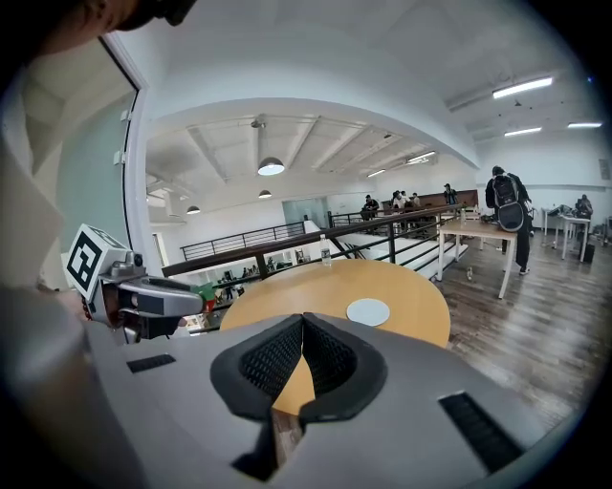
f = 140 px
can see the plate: Yes
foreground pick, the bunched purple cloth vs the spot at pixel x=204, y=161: Not visible
